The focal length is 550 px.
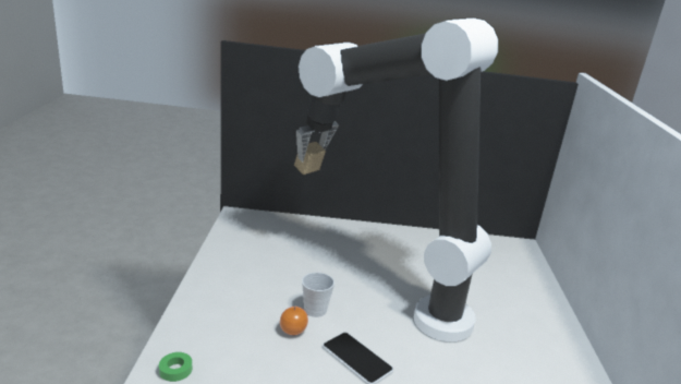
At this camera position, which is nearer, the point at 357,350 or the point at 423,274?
the point at 357,350

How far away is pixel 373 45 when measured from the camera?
1.184 m

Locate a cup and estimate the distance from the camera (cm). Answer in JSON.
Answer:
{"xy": [317, 298], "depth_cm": 126.6}

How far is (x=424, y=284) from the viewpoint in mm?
1464

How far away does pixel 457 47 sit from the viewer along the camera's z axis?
3.409 ft

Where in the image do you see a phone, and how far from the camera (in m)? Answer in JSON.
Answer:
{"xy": [357, 358], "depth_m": 1.171}

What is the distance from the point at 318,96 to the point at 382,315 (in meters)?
0.539

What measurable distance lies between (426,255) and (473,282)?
1.116 feet

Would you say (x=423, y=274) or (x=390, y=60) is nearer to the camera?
(x=390, y=60)

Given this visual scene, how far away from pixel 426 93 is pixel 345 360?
31.31 inches

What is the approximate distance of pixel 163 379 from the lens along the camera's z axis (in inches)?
42.74

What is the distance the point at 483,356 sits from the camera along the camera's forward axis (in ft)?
4.009

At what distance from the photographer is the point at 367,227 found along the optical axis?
1.725 meters

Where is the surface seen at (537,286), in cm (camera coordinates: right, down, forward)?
(54.7, 26.1, 150.2)

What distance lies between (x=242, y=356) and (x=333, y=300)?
28.6cm

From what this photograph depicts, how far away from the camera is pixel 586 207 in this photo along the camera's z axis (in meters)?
1.396

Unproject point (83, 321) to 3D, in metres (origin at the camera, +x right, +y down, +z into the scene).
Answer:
(-1.182, 0.596, 2.612)

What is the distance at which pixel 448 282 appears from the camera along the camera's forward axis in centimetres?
120.2
